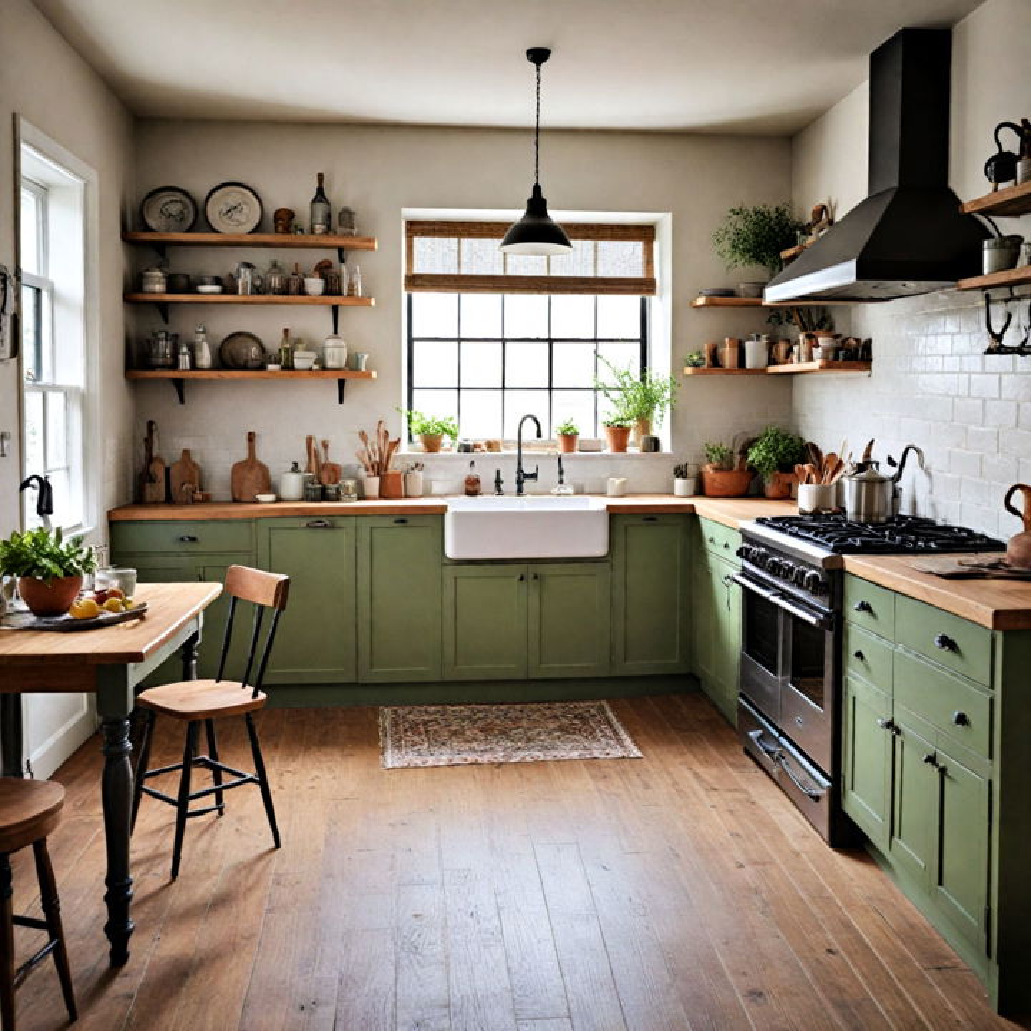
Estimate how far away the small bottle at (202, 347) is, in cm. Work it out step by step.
Edge pixels: (202, 325), (202, 370)
True span ~ 23.2 cm
Span in the image = 370 - 325 = 45 px
Focal length ~ 1120 px
Distance from the camera = focal length * true span / span in the image = 1120 * 23.2 / 45 = 577.4 cm
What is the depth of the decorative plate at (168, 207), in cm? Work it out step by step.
Edge pixels: (139, 209), (197, 209)
True span ~ 30.3 cm
Span in the image = 197 - 139 = 58 px
Distance from the camera = focal length * true span / span in the image = 1120 * 30.3 / 58 = 585.1 cm
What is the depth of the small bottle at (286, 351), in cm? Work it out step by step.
Edge pixels: (287, 327), (285, 370)
True span ~ 22.9 cm
Span in the image = sqrt((287 - 285)**2 + (370 - 327)**2) = 43 px
Distance from the camera = focal length * true span / span in the image = 1120 * 22.9 / 43 = 596.5 cm
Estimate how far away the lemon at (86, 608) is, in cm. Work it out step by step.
Edge pixels: (69, 610), (100, 609)
True span ~ 8.8 cm
Span in the image = sqrt((100 - 69)**2 + (610 - 609)**2) = 31 px
Distance from the camera = focal length * true span / span in the image = 1120 * 8.8 / 31 = 317.9 cm
